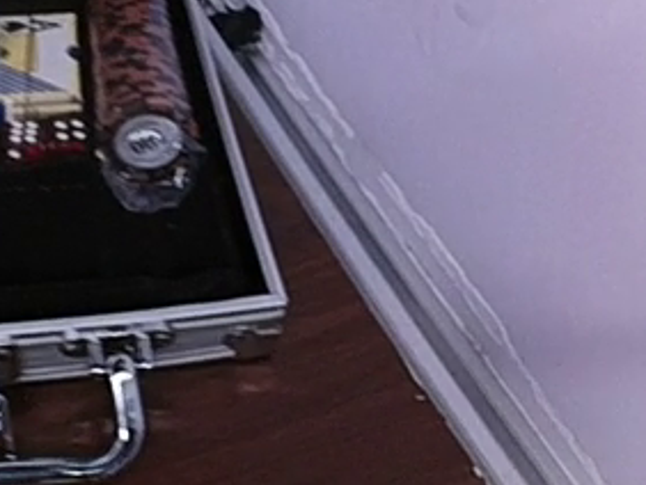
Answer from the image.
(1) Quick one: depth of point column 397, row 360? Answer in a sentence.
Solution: From the viewpoint of this photo, point column 397, row 360 is 28.3 centimetres away.
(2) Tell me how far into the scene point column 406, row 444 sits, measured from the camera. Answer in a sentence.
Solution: The range from the camera to point column 406, row 444 is 25.9 centimetres.
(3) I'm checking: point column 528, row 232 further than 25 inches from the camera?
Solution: no
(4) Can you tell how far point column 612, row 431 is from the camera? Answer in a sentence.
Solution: The range from the camera to point column 612, row 431 is 26.2 centimetres.
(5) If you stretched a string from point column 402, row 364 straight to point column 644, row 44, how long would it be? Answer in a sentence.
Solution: The distance of point column 402, row 364 from point column 644, row 44 is about 14.1 centimetres.
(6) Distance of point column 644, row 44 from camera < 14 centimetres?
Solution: no
